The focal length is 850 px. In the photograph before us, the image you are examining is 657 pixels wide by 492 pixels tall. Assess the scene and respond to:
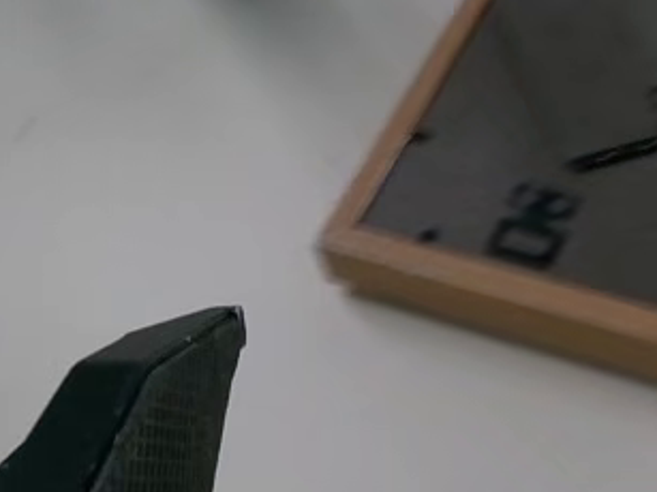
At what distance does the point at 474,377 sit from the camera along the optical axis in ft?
0.707

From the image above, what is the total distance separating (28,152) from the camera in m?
0.305

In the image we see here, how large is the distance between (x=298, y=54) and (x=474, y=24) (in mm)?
73

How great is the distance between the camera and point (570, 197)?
0.208 m

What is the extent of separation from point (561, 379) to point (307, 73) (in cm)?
14.4

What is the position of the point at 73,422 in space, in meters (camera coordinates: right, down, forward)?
(-0.020, 0.014, 0.072)

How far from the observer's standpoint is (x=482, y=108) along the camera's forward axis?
233 millimetres

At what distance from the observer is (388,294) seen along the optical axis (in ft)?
0.737

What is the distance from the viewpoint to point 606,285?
191 millimetres

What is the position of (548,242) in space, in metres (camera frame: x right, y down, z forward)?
(0.054, -0.001, 0.202)

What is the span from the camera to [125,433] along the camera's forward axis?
7.1 cm

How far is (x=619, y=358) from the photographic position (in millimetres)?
196

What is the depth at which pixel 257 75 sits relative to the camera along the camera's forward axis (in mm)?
300

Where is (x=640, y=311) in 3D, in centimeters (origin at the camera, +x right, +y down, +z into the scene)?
(7.1, 1.5, 18.4)
